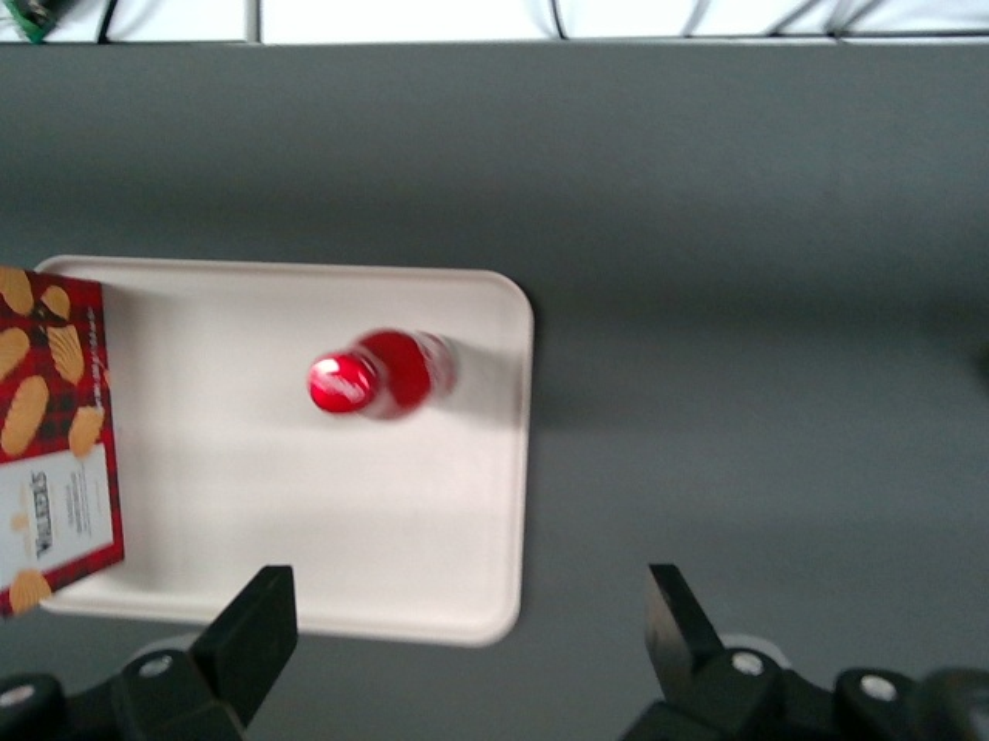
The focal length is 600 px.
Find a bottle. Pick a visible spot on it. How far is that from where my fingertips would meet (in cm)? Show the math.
Where the fingertips would meet: at (464, 575), depth ≈ 15.5 cm
Bottle: at (396, 369), depth ≈ 27.7 cm
Ahead = object depth − fingertip depth = 27.7 − 15.5 = 12.2 cm
Right of the fingertips ≈ -3.9 cm
Down from the fingertips ≈ -5.4 cm
Straight-line distance = √(ahead² + right² + down²) = √(12.2² + (-3.9)² + (-5.4)²) = 13.9 cm
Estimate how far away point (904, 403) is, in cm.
41.6
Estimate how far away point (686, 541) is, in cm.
42.7
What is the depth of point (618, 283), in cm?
42.2
